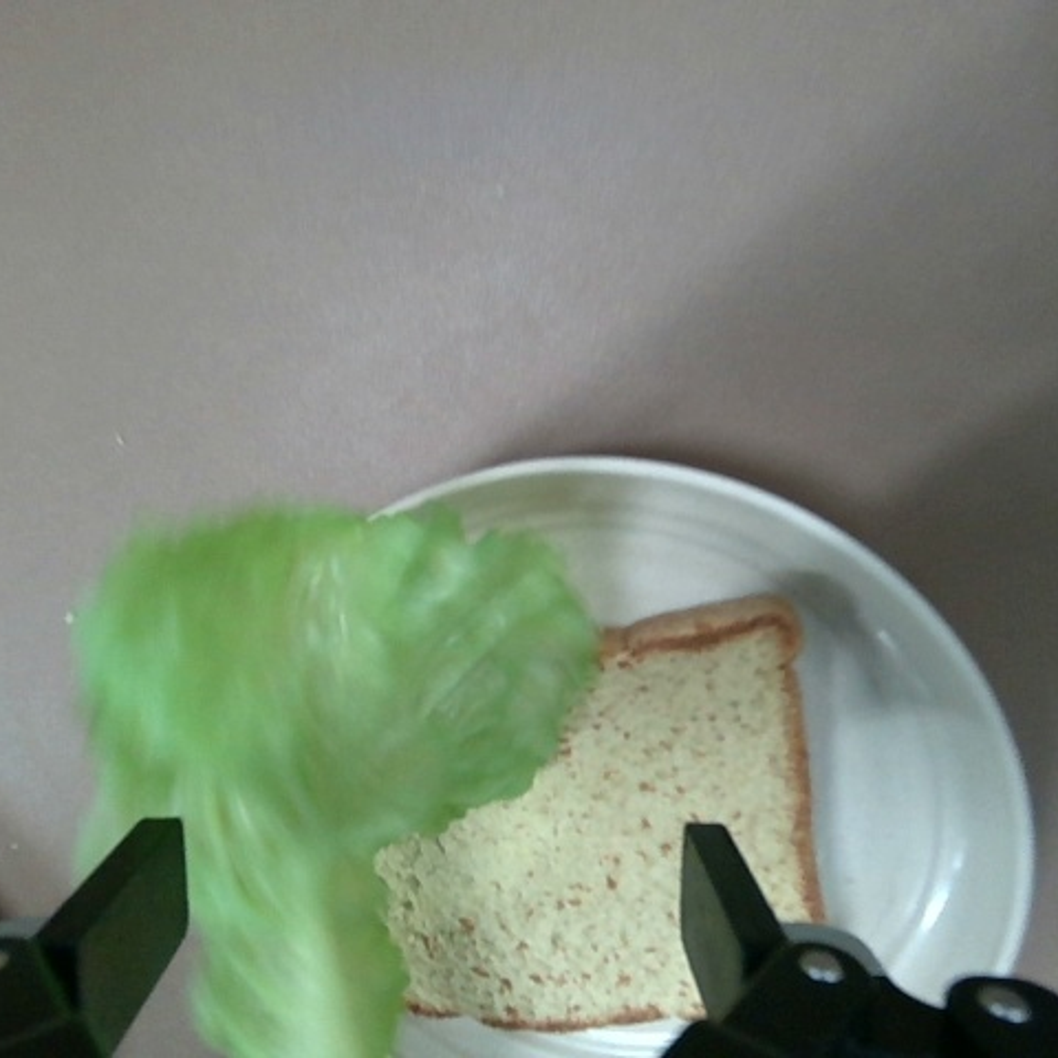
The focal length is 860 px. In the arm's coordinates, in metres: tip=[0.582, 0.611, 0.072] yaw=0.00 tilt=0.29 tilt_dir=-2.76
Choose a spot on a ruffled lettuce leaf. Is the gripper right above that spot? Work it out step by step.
Ruffled lettuce leaf: at (329, 706)
Going straight down, the gripper lands at: (469, 798)
Error right in the image ≈ -0.024 m
Error up in the image ≈ 0.025 m
Image right, in the arm's axes = (cos(yaw), sin(yaw)) = (cos(0.00), sin(0.00)) = (1.000, 0.000)
Image up, in the arm's axes = (-sin(yaw), cos(yaw)) = (0.000, 1.000)
Move = error right × image right + error up × image up = -0.024 × (1.000, 0.000) + 0.025 × (0.000, 1.000) = (-0.024, 0.025) m
Goal = tip + move = (0.582, 0.611) + (-0.024, 0.025) = (0.558, 0.636) m
Distance to move = √((-0.024)² + 0.025²) = 0.035 m
Lined up (within 0.02 m)? 0.035 ≥ 0.02, so no
